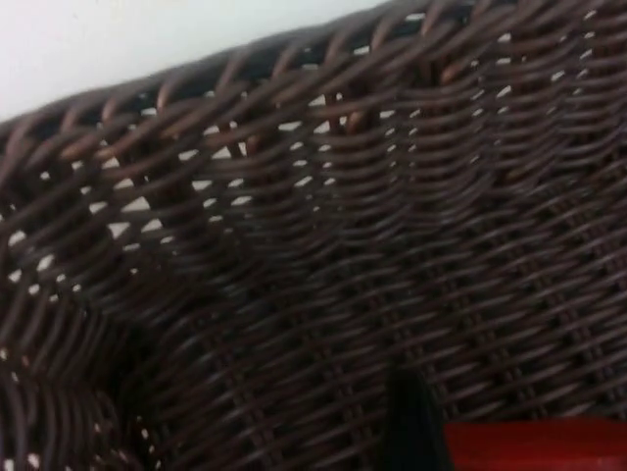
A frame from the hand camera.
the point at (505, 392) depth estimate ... 16.0 centimeters
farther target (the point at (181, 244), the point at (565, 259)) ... the point at (565, 259)
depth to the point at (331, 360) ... 16.0 centimeters
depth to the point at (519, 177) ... 17.7 centimeters
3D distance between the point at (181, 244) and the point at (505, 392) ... 9.2 centimeters
